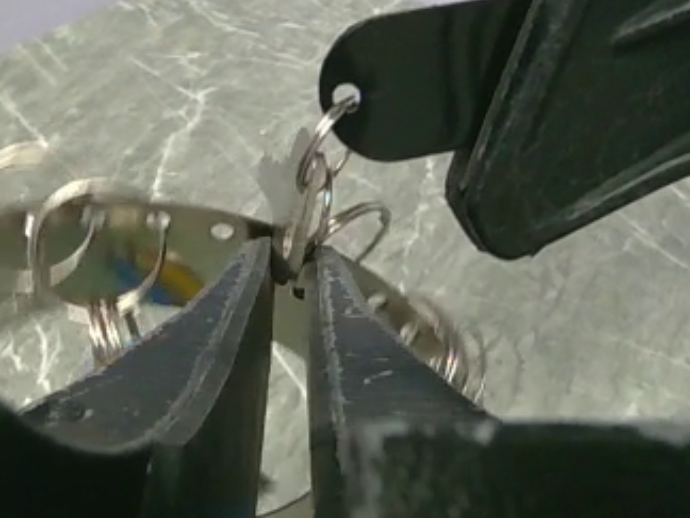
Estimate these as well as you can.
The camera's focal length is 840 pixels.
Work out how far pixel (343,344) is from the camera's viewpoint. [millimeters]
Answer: About 99 mm.
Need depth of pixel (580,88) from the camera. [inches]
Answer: I'd estimate 4.7 in.
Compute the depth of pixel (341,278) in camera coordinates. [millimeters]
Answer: Approximately 126 mm.
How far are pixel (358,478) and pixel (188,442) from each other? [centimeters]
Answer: Approximately 3.6 cm.
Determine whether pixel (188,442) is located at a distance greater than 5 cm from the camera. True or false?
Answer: true
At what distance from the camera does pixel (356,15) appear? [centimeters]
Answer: Pixel (356,15) sits about 74.8 cm away.
